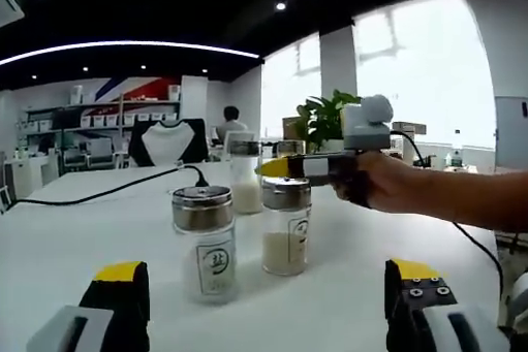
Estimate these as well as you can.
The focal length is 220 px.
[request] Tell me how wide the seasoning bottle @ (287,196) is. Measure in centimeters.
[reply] 3.7 centimeters wide.
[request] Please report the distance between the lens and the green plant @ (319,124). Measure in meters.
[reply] The camera is 0.978 meters from the green plant @ (319,124).
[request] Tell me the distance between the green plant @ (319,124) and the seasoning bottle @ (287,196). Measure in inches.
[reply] That's roughly 33.8 inches.
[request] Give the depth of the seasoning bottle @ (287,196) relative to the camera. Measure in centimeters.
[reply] Approximately 18.1 centimeters.
